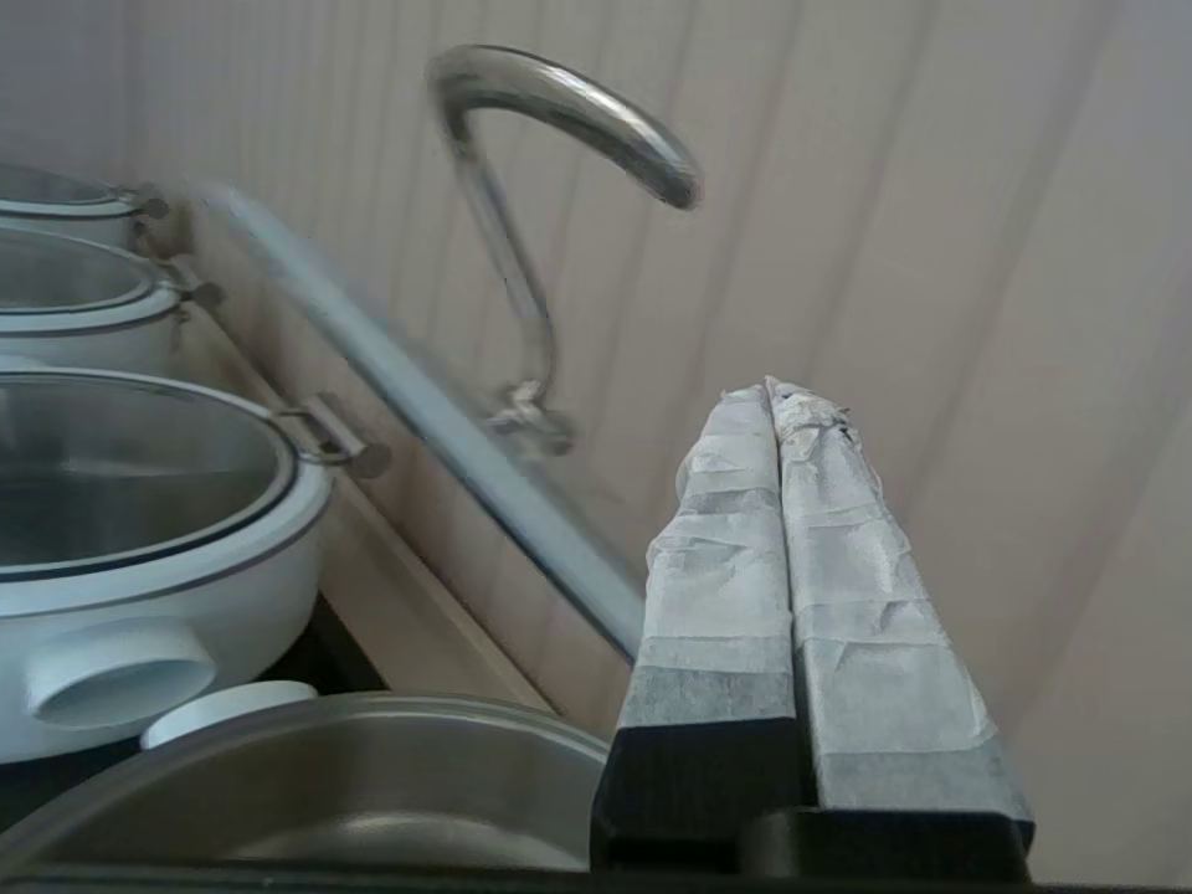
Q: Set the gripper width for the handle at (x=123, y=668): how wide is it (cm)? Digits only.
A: 5.4
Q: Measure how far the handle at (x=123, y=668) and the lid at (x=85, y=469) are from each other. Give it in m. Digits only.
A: 0.294
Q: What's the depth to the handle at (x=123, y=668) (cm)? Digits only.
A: 40.4
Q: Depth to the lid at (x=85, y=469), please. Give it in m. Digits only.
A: 0.612
